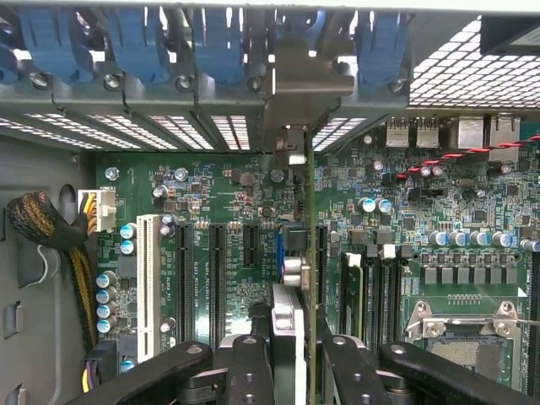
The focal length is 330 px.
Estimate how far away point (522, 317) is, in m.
0.212
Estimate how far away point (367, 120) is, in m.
0.114
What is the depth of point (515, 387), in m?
0.212
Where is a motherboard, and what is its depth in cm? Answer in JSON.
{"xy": [220, 254], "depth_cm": 20.4}
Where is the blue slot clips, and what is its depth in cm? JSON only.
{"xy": [214, 42], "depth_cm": 8.0}
